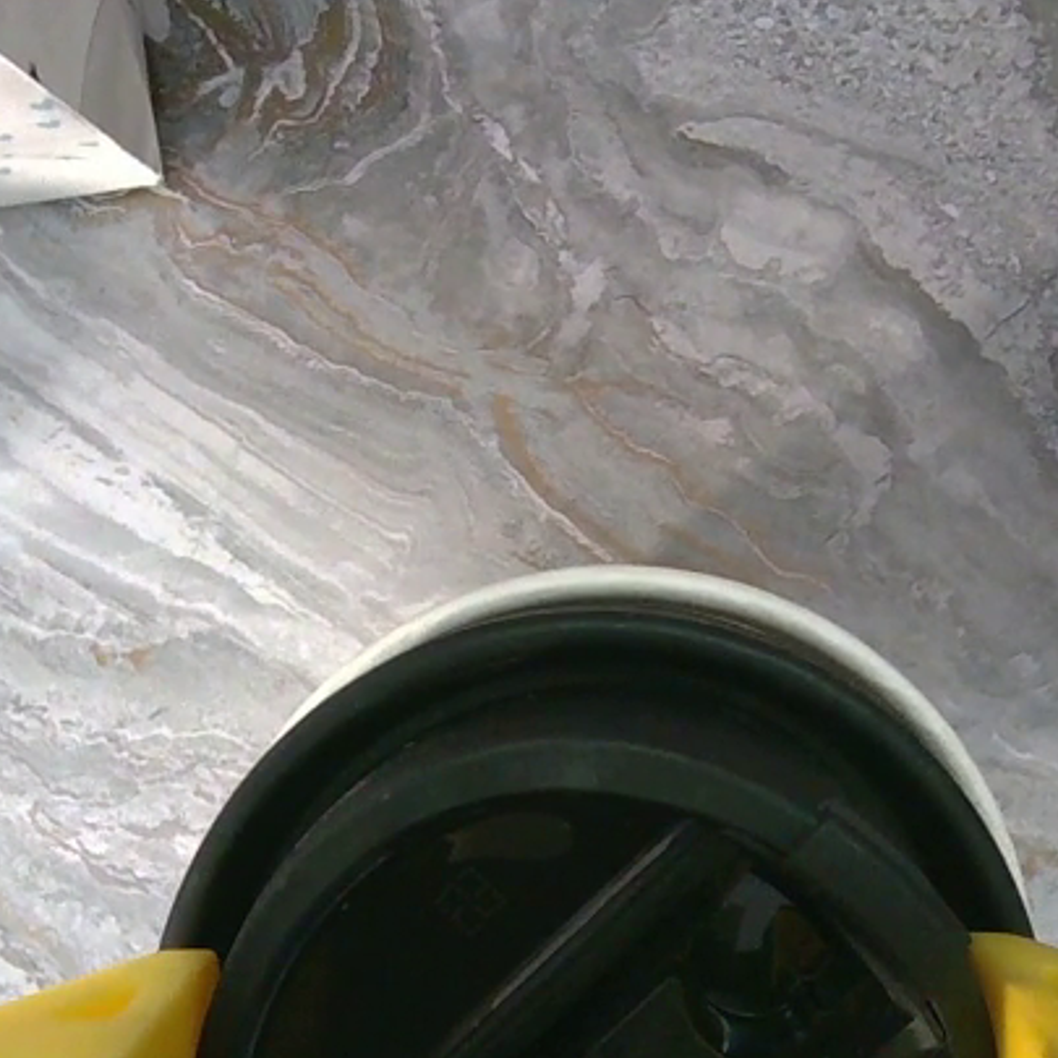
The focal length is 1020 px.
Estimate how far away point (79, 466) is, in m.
0.20
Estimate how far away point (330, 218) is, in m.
0.19
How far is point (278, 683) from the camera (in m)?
0.20
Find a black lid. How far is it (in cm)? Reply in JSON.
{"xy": [594, 907], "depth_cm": 8.4}
